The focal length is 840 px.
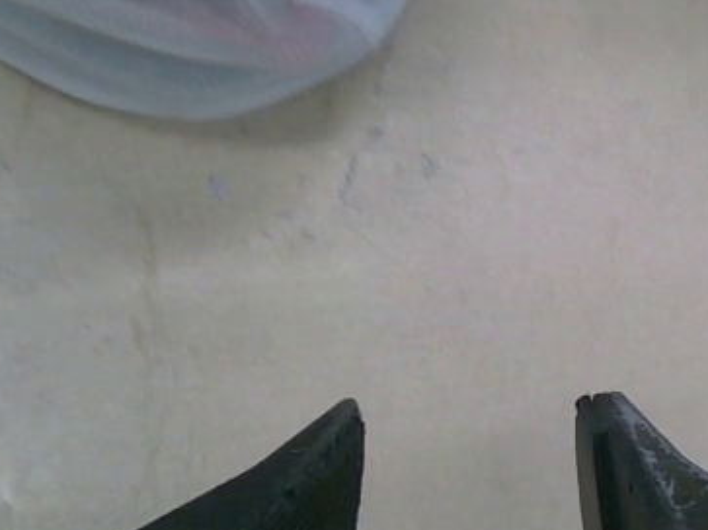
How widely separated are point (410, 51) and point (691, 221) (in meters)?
0.124

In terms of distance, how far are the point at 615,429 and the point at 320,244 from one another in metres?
0.165

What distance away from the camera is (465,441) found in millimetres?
270

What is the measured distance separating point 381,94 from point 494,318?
0.286 ft

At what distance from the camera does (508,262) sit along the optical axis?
0.288m

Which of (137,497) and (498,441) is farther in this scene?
(498,441)

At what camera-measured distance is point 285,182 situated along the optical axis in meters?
0.282

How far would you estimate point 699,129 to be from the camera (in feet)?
1.038

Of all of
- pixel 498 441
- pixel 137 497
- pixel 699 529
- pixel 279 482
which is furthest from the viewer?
pixel 498 441

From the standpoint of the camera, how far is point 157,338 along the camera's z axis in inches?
10.36

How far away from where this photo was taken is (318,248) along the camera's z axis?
27.8 centimetres

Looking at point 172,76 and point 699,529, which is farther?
point 172,76

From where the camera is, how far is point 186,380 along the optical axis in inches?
10.28

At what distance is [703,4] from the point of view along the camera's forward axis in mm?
334

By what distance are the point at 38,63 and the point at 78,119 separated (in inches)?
0.96

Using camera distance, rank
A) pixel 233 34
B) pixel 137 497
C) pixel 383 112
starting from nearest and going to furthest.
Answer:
pixel 233 34, pixel 137 497, pixel 383 112

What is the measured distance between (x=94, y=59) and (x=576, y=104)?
16.7cm

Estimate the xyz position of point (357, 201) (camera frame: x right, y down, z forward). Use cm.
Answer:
(0.3, -2.1, 28.5)

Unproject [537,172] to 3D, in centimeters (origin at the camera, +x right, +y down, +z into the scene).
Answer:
(6.7, -3.4, 29.9)

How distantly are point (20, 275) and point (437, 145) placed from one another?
0.135 metres

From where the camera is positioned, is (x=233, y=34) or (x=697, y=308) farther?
(x=697, y=308)

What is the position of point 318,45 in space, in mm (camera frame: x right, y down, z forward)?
(-9, -62, 242)

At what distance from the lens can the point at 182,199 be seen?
0.275m
